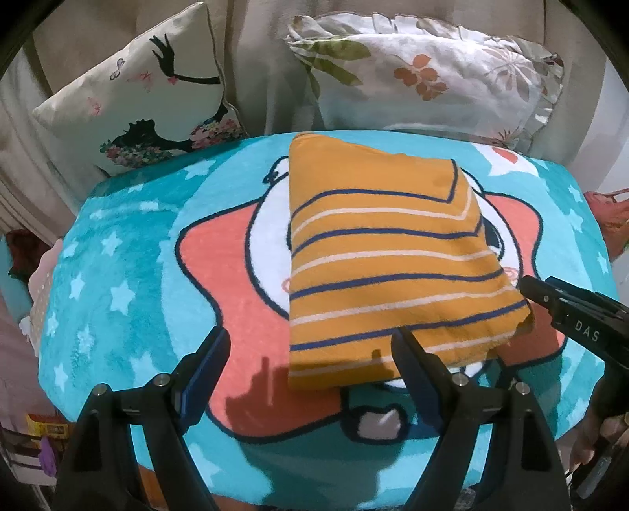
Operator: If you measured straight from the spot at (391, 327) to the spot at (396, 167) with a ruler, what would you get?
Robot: 16.3 cm
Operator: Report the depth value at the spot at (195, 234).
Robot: 29.0 cm
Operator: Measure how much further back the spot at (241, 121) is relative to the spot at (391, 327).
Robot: 21.7 cm
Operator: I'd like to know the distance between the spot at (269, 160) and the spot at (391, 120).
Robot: 21.1 cm
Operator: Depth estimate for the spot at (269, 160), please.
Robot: 33.7 cm
